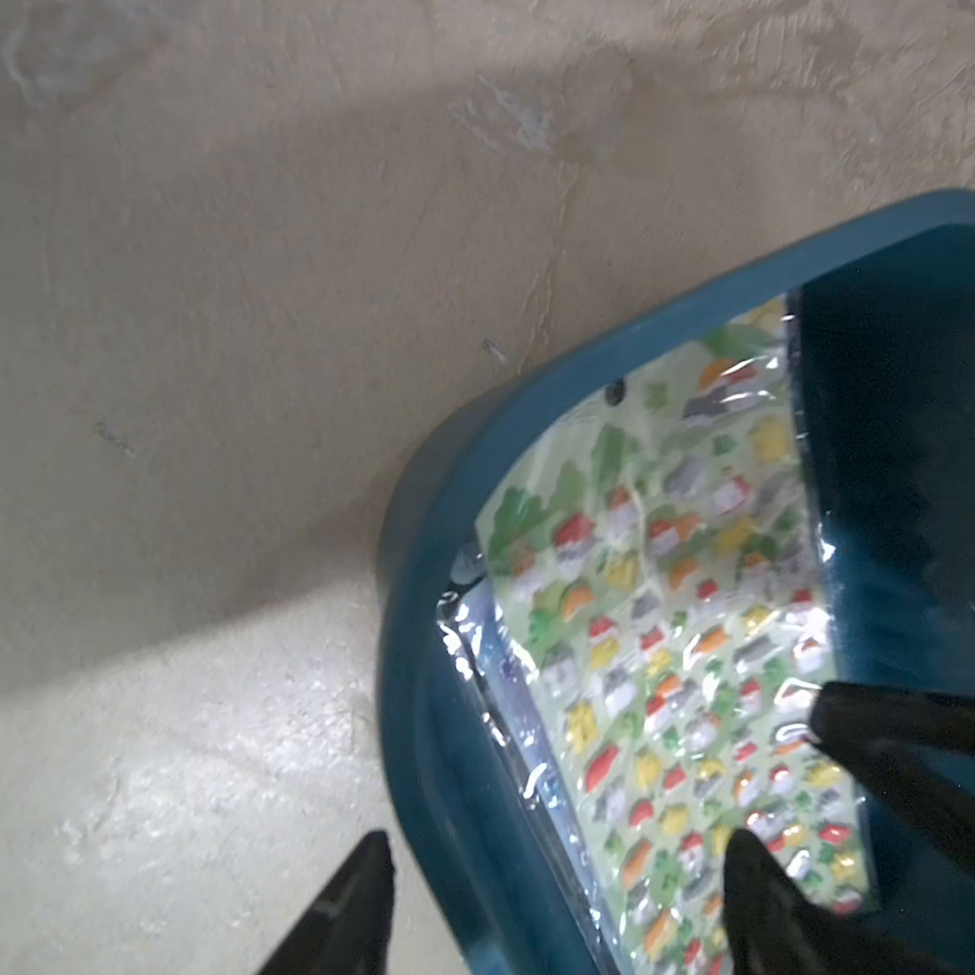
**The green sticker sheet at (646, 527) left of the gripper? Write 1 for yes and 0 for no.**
0

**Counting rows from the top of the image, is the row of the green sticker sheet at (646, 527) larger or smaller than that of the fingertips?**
smaller

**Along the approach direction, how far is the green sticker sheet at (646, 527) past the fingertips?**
7.9 cm

